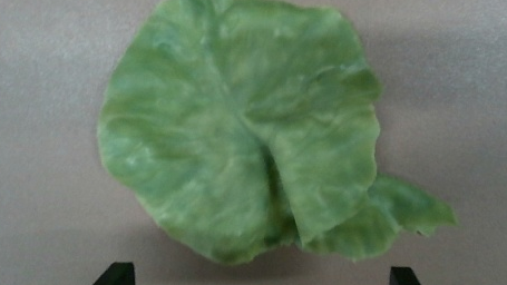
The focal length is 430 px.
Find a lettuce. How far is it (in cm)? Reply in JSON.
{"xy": [237, 124], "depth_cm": 17.4}
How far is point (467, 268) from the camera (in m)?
0.20
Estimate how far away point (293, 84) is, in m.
0.17
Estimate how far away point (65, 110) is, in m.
0.18
